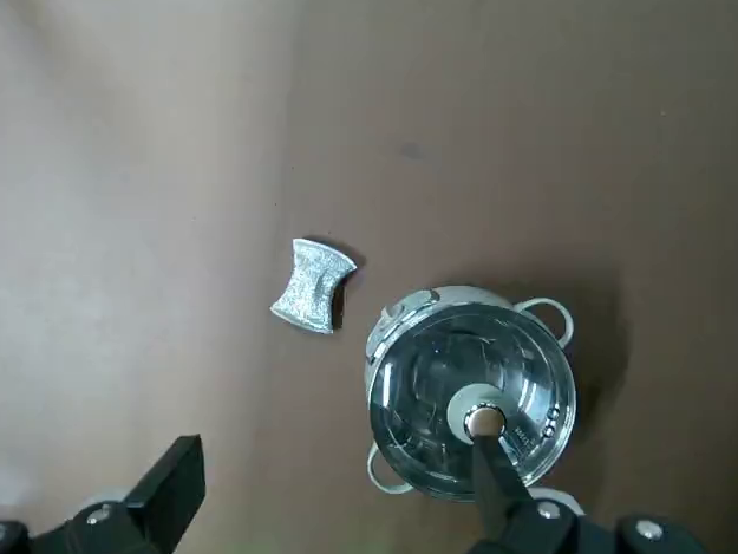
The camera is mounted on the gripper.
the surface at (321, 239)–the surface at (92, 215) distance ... 32.7 centimetres
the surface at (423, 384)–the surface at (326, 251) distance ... 23.1 centimetres
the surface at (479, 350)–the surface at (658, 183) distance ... 34.0 centimetres
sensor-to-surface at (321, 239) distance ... 64.5 centimetres
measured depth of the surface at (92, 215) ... 64.3 centimetres
